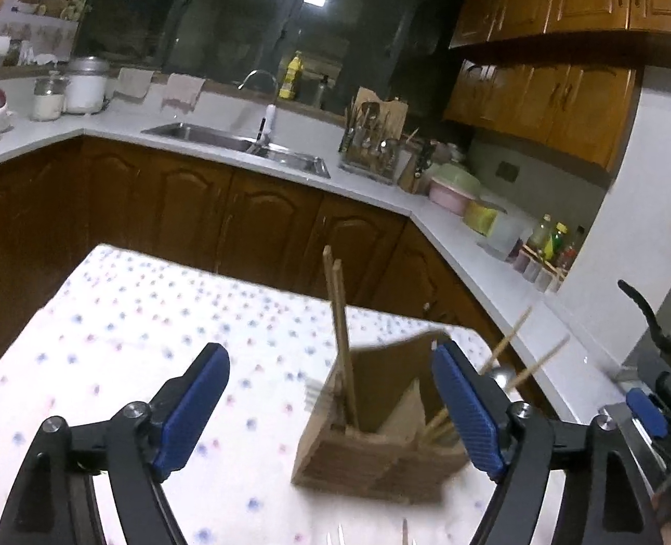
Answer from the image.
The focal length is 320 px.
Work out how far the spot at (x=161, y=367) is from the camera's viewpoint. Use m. Around 0.323 m.
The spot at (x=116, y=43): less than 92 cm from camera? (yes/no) No
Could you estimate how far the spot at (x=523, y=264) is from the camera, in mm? Estimated at 1010 mm.
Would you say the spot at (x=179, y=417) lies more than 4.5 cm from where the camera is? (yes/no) Yes
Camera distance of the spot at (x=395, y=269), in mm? Approximately 1285 mm.
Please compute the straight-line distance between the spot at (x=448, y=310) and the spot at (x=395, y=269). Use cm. About 43.2 cm.
